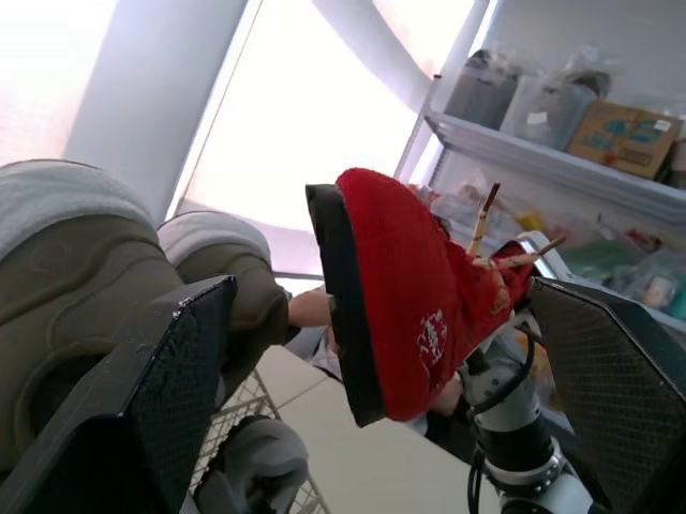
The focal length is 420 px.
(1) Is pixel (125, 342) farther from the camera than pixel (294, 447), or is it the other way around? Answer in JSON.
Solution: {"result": "pixel (294, 447)"}
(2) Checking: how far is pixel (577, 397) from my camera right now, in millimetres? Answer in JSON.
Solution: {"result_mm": 84}
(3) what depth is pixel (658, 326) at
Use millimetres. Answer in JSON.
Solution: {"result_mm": 72}
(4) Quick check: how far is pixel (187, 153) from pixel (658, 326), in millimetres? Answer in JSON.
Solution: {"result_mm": 1114}
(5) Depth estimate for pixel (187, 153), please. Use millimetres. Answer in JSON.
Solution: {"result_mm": 1058}
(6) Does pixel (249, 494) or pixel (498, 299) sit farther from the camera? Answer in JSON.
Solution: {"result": "pixel (249, 494)"}
